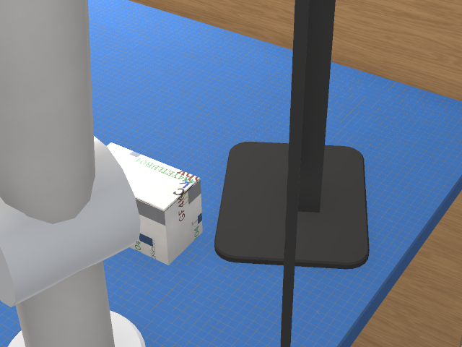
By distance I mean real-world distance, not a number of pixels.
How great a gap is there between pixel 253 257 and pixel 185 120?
29.6 centimetres

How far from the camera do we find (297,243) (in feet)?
2.935

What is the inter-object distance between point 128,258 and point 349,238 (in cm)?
24.4

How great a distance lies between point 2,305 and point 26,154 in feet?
1.134

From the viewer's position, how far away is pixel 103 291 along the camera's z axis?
0.679 metres

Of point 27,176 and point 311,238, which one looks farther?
point 311,238

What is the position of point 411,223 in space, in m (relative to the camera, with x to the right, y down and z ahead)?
(0.207, 0.058, 0.934)

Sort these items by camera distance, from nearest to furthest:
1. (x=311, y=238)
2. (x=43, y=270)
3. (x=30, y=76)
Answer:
1. (x=30, y=76)
2. (x=43, y=270)
3. (x=311, y=238)

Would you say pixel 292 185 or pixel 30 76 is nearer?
pixel 30 76

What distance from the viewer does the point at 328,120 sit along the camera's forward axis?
1107mm

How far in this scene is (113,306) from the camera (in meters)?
0.835

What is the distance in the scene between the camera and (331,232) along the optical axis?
0.908 m

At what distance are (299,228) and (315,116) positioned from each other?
13.4 cm

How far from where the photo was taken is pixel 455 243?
1.279m

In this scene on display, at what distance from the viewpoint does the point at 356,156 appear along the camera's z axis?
1023 millimetres

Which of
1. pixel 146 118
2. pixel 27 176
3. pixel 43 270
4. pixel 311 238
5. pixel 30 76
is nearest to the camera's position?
pixel 30 76

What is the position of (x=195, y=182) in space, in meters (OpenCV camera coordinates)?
(-0.038, 0.010, 0.871)

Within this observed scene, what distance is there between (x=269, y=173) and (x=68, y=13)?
54.1cm

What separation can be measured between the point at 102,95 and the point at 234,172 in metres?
0.272

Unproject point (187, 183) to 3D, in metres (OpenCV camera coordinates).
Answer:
(-0.047, 0.010, 0.869)

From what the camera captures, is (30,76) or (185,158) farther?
(185,158)

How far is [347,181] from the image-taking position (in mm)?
982

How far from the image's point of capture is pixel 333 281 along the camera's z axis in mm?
861
